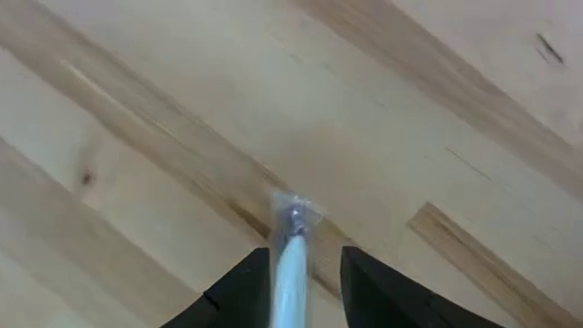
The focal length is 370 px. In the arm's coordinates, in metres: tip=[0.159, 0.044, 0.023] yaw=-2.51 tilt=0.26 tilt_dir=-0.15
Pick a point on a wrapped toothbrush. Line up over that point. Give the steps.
Wrapped toothbrush: pixel (288, 274)
Where the gripper would land: (322, 237)
Gap right in the image ≈ -0.011 m
Gap up in the image ≈ -0.014 m
Image right, in the arm's axes = (cos(yaw), sin(yaw)) = (cos(-2.51), sin(-2.51)) = (-0.807, -0.590)
Image up, in the arm's axes = (-sin(yaw), cos(yaw)) = (0.590, -0.807)
Move = gap right × image right + gap up × image up = -0.011 × (-0.807, -0.590) + (-0.014) × (0.590, -0.807) = (0.001, 0.018) m
New position = tip + move = (0.159, 0.044) + (0.001, 0.018) = (0.160, 0.062) m
Distance to move = √(0.001² + 0.018²) = 0.018 m
Lined up before the move (within 0.02 m)? 0.018 < 0.02, so yes
